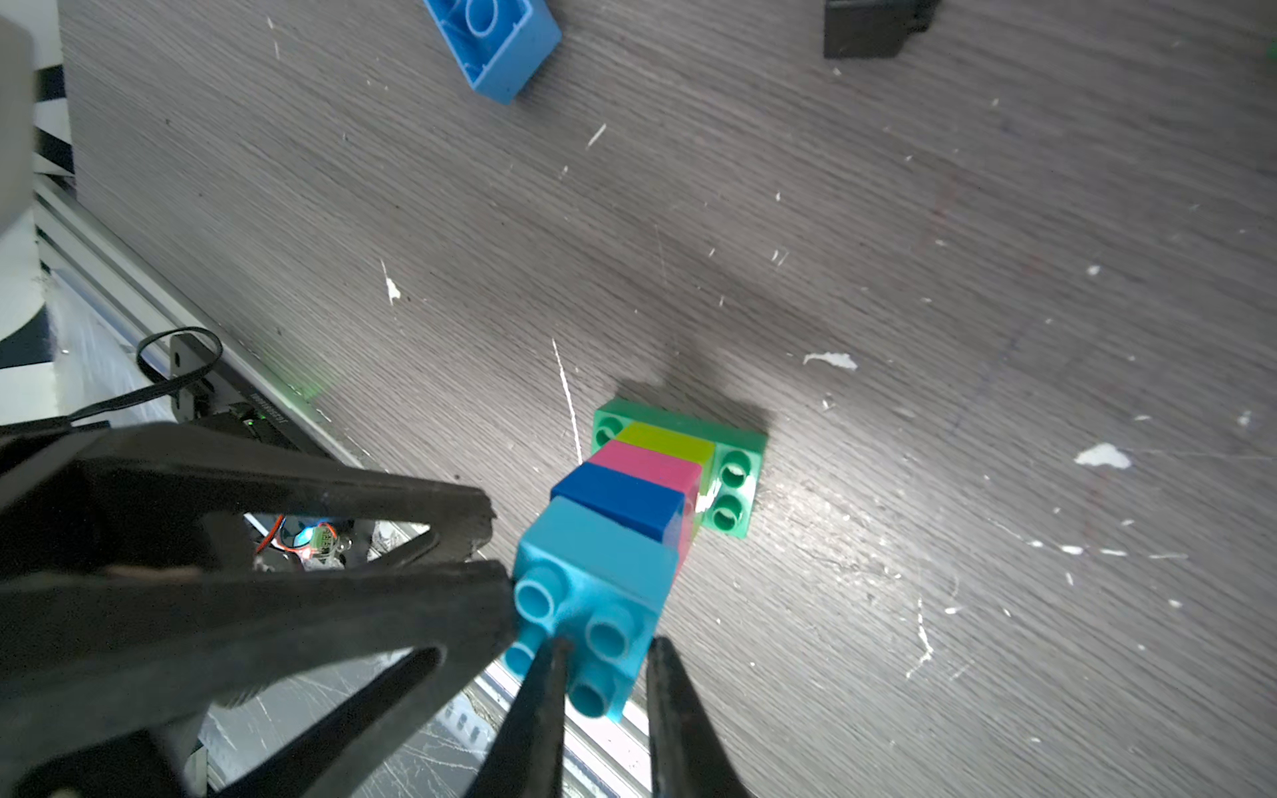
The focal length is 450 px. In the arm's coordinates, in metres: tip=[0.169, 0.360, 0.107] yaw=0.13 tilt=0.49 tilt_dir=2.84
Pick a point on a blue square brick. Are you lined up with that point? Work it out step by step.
Blue square brick: at (645, 505)
Where the gripper would land: (618, 657)
Error right in the picture ≈ -0.004 m
Error up in the picture ≈ 0.021 m
Picture right, in the arm's axes = (cos(yaw), sin(yaw)) = (cos(0.13), sin(0.13)) = (0.992, 0.130)
Picture up, in the arm's axes = (-sin(yaw), cos(yaw)) = (-0.130, 0.992)
Move = error right × picture right + error up × picture up = -0.004 × (0.992, 0.130) + 0.021 × (-0.130, 0.992) = (-0.007, 0.020) m
Target = tip + move = (0.169, 0.360) + (-0.007, 0.020) = (0.162, 0.380) m
Distance to move = √((-0.007)² + 0.020²) = 0.021 m
Lined up (within 0.02 m)? 0.021 ≥ 0.02, so no
